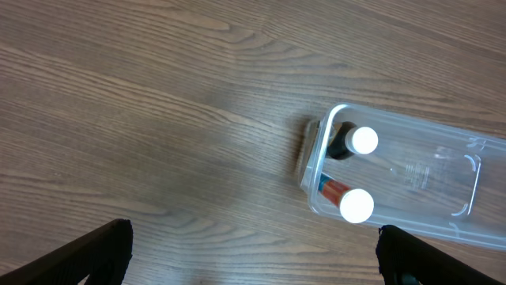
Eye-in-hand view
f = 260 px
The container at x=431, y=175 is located 0.422 m from the end effector's fingertips.
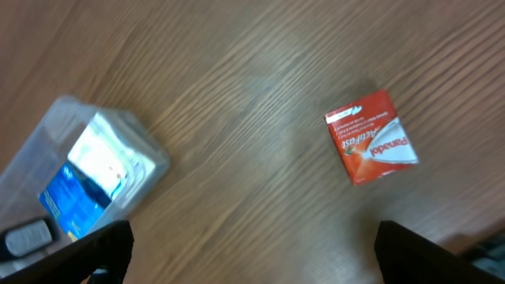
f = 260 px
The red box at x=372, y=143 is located 0.229 m from the end effector's fingertips.
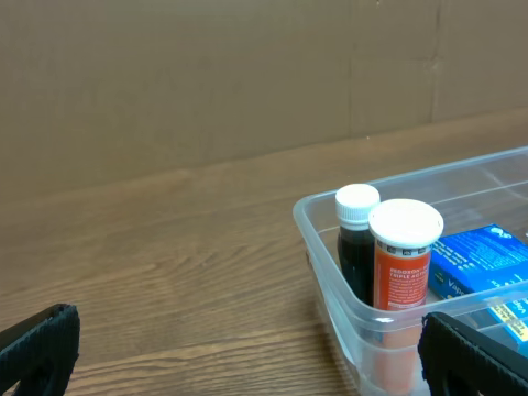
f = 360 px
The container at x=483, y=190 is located 0.294 m from the end effector's fingertips.
